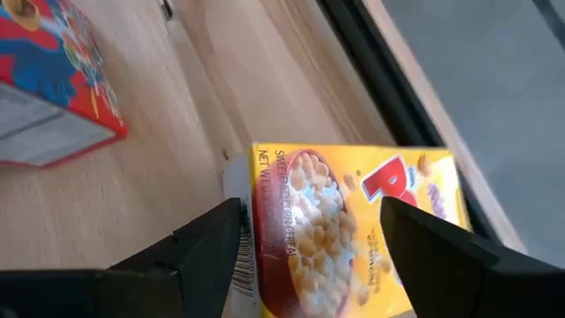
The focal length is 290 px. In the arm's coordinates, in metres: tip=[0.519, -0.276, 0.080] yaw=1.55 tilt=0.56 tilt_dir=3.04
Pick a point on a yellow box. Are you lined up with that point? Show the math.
Yellow box: at (354, 234)
Where the gripper would land: (316, 208)
Offset right in the picture ≈ 0.015 m
Offset up in the picture ≈ -0.010 m
Picture right, in the arm's axes = (cos(yaw), sin(yaw)) = (cos(1.55), sin(1.55)) = (0.021, 1.000)
Picture up, in the arm's axes = (-sin(yaw), cos(yaw)) = (-1.000, 0.021)
Move = offset right * picture right + offset up * picture up = 0.015 * (0.021, 1.000) + (-0.010) * (-1.000, 0.021) = (0.010, 0.015) m
Target = tip + move = (0.519, -0.276) + (0.010, 0.015) = (0.529, -0.261) m
Length of the move = sqrt(0.010^2 + 0.015^2) = 0.018 m
Lined up (within 0.02 m)? 0.018 < 0.02, so yes
